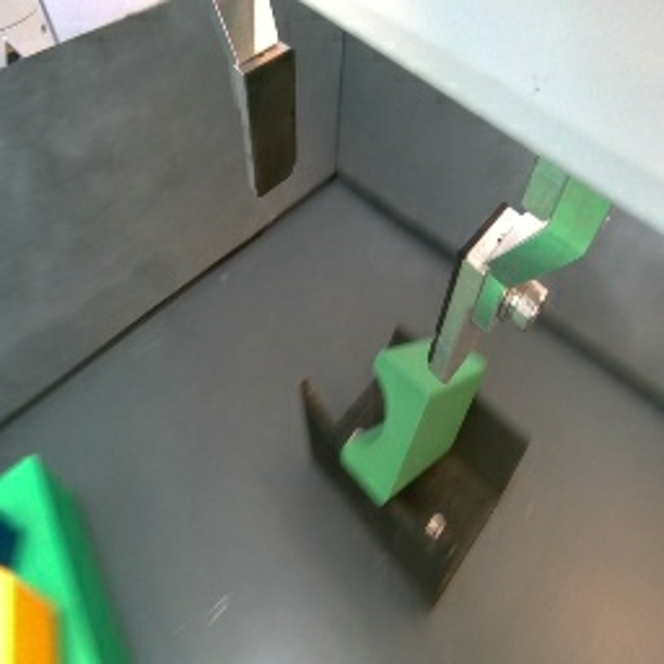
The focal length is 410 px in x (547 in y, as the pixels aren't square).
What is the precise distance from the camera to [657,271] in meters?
0.329

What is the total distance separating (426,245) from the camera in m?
0.449

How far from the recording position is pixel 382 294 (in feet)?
1.362

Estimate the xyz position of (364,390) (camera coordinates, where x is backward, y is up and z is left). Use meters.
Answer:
(-0.349, -0.036, -0.034)

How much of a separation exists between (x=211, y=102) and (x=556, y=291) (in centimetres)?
38.3

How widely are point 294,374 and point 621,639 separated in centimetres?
26.9

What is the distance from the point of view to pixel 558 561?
27.4cm

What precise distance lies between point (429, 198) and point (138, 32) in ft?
1.088

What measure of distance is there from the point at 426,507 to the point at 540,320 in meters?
0.190

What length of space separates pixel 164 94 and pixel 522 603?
1.534 feet

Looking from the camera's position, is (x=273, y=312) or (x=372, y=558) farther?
(x=273, y=312)

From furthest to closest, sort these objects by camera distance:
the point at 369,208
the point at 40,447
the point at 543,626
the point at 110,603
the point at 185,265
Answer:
the point at 369,208
the point at 185,265
the point at 40,447
the point at 110,603
the point at 543,626

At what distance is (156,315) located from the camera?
42.2 centimetres

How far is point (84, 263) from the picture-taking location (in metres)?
0.389

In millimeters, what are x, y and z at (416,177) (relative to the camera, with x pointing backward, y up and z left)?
(-456, 133, -103)

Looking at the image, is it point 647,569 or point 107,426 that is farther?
point 107,426

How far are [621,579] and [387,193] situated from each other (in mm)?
347

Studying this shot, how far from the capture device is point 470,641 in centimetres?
25.4

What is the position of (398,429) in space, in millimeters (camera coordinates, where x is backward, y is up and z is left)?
(-227, -39, -41)

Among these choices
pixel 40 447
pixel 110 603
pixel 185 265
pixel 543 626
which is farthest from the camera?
pixel 185 265

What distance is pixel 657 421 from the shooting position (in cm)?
32.2

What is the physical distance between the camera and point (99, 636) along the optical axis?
237 mm

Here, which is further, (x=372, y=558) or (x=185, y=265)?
(x=185, y=265)
